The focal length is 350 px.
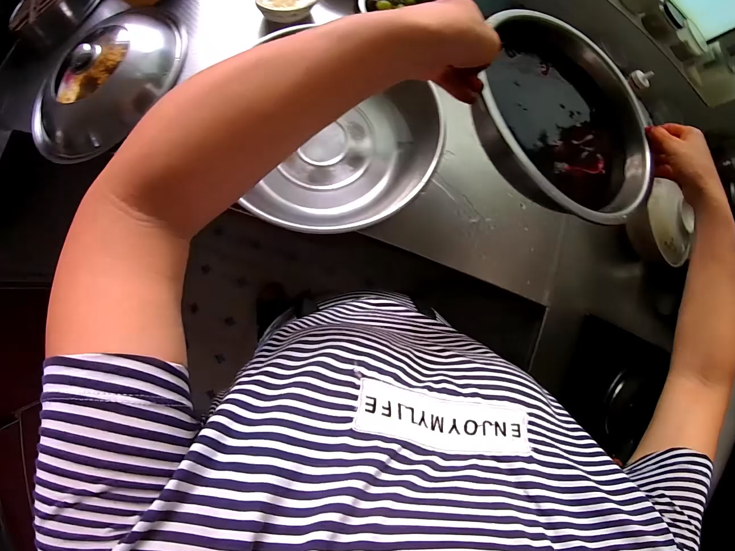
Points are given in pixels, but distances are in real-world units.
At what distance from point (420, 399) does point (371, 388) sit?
0.122 feet

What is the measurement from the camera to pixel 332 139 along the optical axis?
0.489 metres

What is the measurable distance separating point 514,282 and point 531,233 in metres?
0.093

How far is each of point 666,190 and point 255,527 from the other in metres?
0.819

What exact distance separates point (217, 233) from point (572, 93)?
1250mm

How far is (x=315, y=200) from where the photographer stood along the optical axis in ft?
1.522

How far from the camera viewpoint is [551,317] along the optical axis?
562 millimetres

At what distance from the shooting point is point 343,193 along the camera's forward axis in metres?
0.471

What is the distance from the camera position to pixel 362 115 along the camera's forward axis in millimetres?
500

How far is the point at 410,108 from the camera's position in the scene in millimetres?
510

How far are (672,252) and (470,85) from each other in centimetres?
61.6

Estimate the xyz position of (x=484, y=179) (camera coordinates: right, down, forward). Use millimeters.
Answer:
(192, -160, 539)

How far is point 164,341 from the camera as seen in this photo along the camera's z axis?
14.0 cm

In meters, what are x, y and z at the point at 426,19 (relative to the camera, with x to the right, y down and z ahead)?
(0.032, -0.147, 0.157)

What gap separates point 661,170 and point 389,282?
1.057m

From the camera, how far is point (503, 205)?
544 mm

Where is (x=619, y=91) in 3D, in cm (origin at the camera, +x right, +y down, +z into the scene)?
(30.5, -23.0, 29.8)

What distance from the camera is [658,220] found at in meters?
0.499
